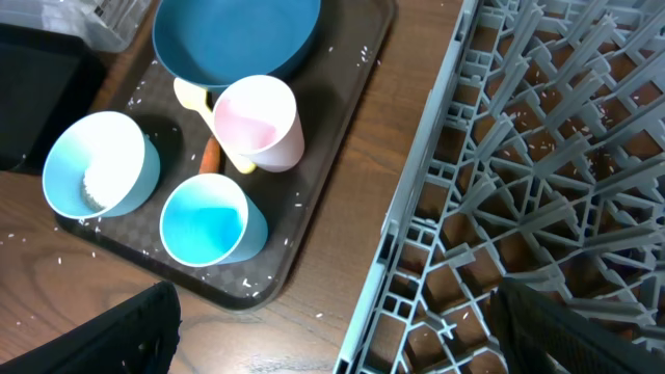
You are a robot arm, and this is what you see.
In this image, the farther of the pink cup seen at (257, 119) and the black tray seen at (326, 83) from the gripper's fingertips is the black tray.
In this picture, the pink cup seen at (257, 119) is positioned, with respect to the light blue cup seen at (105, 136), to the right.
